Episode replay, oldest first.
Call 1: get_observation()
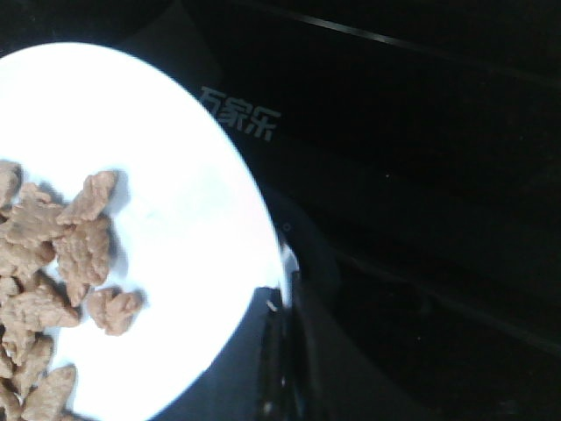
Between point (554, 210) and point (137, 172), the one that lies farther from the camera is point (554, 210).
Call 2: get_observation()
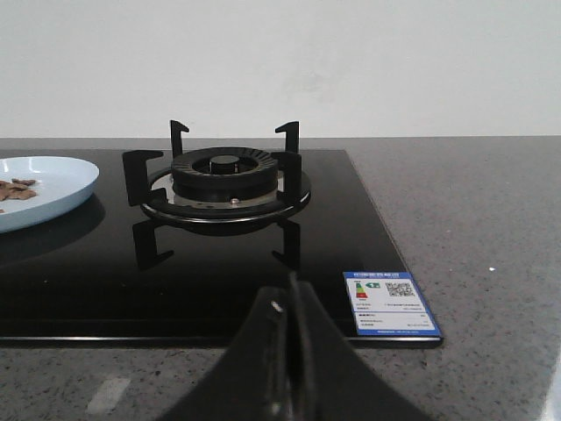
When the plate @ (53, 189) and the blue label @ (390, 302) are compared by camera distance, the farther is the plate.
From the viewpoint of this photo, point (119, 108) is 28.0 in away.
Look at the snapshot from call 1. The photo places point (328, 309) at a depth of 7.1 in.
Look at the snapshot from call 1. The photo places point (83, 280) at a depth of 6.0 in.
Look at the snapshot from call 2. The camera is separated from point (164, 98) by 27.8 in.
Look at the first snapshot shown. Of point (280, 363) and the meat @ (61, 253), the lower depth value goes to point (280, 363).
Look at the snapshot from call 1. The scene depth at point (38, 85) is 5.6 in.
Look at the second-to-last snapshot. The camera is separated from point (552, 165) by 6.8 in.
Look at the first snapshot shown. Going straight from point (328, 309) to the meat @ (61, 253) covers 4.1 in.
